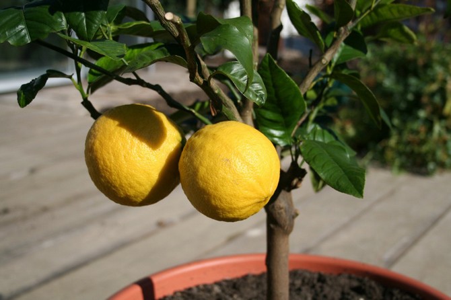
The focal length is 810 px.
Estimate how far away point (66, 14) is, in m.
0.55
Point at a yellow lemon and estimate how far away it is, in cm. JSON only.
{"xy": [229, 171], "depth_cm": 56.0}
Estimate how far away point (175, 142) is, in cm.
60.6
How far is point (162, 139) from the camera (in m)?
0.60
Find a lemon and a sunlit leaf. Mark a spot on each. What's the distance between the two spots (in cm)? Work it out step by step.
Lemon: pixel (133, 155), depth ~ 58.5 cm
Sunlit leaf: pixel (279, 103), depth ~ 63.2 cm
Gap in the image plane ~ 11.5 cm
Depth gap = 63.2 - 58.5 = 4.7 cm
Total distance = sqrt(gap in the image plane**2 + depth gap**2) = sqrt(11.5**2 + 4.7**2) = 12.4 cm
